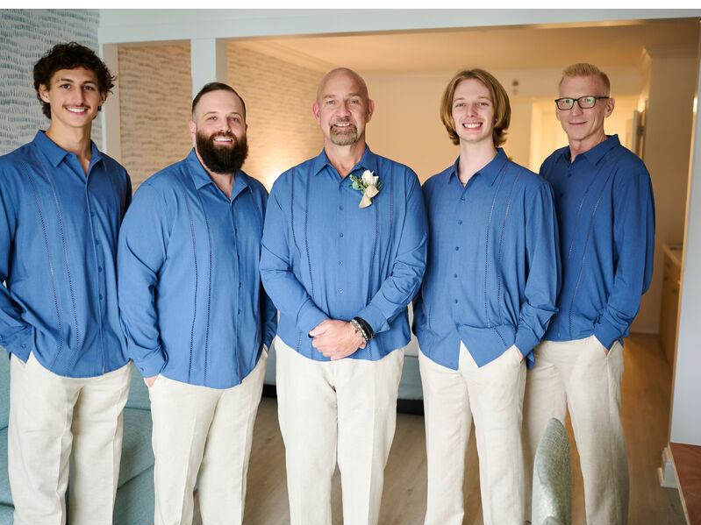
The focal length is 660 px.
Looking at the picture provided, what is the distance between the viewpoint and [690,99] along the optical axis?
6169mm

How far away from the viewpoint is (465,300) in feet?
7.53

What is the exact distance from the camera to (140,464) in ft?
8.56

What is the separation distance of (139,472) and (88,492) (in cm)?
29

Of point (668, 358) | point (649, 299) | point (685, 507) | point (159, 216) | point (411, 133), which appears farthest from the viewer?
point (411, 133)

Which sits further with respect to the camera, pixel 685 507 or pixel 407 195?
pixel 407 195

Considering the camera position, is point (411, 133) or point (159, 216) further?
point (411, 133)

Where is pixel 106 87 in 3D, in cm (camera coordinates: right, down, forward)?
(-83, -60, 225)

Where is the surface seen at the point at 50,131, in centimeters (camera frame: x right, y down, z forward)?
(-100, -44, 219)

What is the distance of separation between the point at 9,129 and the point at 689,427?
128 inches

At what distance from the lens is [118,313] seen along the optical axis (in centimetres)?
223

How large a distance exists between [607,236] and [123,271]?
5.63 feet

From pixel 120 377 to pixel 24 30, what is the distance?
1478mm

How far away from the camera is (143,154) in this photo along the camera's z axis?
501cm

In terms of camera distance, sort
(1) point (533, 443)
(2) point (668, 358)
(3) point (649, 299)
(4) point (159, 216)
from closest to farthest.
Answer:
1. (4) point (159, 216)
2. (1) point (533, 443)
3. (2) point (668, 358)
4. (3) point (649, 299)

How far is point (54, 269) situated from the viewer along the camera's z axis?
6.97 ft

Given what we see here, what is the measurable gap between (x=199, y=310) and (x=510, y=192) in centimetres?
113

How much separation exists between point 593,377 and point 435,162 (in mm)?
6874

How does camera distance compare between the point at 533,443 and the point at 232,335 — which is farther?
the point at 533,443

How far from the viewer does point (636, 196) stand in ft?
7.85

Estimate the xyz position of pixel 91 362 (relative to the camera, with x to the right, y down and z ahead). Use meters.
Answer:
(-0.87, 0.33, 2.19)

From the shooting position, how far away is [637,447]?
3584 mm

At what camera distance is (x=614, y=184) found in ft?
7.93
